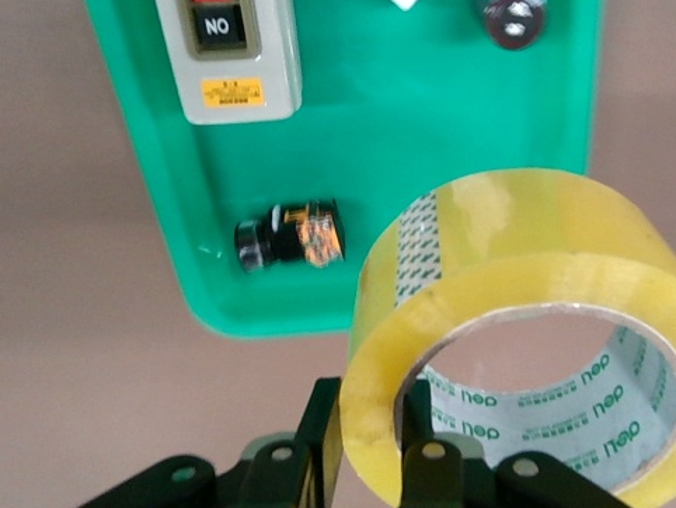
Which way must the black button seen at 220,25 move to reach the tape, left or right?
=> right
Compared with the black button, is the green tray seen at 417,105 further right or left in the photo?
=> right
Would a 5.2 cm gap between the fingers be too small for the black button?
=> nope
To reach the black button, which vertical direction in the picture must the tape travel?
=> up
